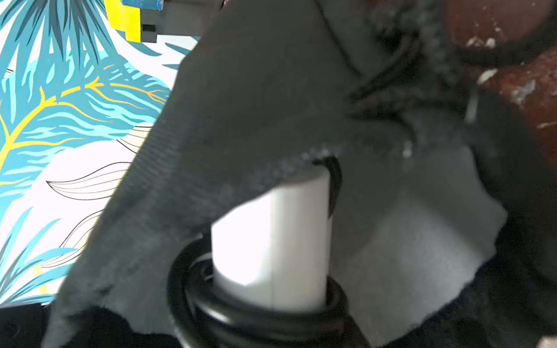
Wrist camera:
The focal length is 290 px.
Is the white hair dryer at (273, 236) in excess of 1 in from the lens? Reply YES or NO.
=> YES
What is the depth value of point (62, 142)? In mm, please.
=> Maybe 621 mm.
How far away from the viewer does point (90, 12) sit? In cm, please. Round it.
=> Approximately 61 cm.
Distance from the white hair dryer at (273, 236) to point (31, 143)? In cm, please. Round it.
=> 74 cm or so.
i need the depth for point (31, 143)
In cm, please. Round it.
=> Looks like 60 cm.
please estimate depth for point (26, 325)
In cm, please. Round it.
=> The camera is 14 cm from point (26, 325).
